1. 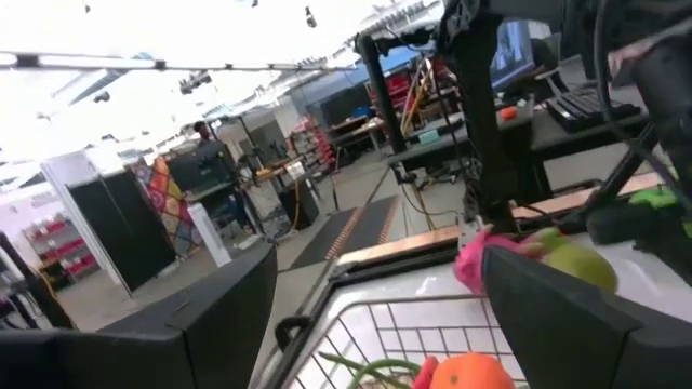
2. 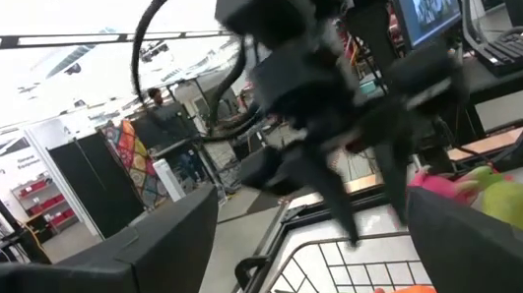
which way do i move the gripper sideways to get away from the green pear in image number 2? left
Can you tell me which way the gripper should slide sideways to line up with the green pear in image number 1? right
